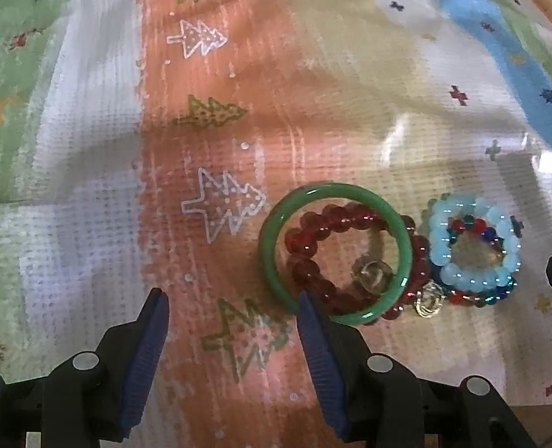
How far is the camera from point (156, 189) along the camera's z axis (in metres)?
0.160

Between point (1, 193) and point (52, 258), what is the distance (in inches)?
2.21

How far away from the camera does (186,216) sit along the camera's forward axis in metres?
0.164

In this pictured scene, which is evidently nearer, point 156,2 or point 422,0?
point 156,2

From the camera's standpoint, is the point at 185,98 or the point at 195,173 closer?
the point at 195,173

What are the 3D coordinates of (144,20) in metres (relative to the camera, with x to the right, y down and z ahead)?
(-0.093, -0.151, 0.210)

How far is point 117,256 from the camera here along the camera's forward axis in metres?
0.149

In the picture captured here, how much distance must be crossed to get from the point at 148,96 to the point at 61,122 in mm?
56

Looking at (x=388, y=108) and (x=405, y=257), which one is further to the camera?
(x=388, y=108)

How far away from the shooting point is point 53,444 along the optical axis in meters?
0.046

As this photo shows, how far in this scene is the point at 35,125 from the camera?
0.165 metres

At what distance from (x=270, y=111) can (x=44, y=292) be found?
158 millimetres

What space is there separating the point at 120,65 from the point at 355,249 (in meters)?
0.186

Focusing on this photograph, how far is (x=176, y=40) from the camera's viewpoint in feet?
0.681

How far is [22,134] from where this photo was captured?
16.1 cm

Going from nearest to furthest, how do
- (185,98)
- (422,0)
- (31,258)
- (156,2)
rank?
(31,258) → (185,98) → (156,2) → (422,0)

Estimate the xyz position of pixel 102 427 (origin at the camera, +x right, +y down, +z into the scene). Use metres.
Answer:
(-0.037, 0.046, 0.060)

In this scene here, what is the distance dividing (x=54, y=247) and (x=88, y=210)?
0.025 meters

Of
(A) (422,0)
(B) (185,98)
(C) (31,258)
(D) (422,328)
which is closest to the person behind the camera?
(C) (31,258)

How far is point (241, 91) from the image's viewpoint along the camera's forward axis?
20.2cm

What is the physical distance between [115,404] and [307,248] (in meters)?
0.122

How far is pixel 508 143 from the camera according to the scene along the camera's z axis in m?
0.214

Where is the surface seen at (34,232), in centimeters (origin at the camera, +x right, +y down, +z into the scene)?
(-11.6, 0.5, 13.8)
